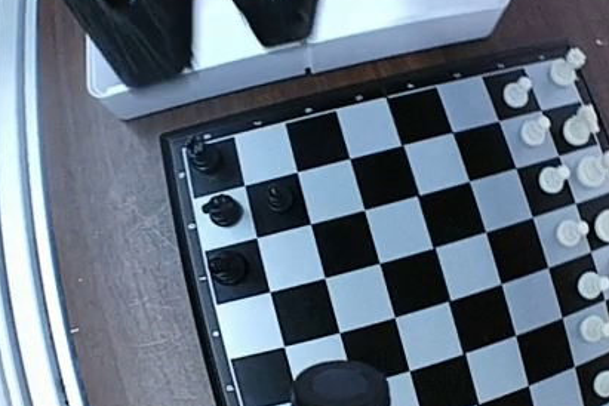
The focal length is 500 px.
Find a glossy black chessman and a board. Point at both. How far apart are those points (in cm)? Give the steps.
Glossy black chessman: pixel (227, 267), depth ~ 26.7 cm
Board: pixel (414, 261), depth ~ 27.8 cm
Gap across the image ~ 10.3 cm
Depth gap = 27.8 - 26.7 = 1.1 cm
Straight-line distance = sqrt(gap across the image**2 + depth gap**2) = sqrt(10.3**2 + 1.1**2) = 10.4 cm
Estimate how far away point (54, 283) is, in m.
0.288
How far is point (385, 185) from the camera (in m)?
0.289
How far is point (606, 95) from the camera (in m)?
0.324
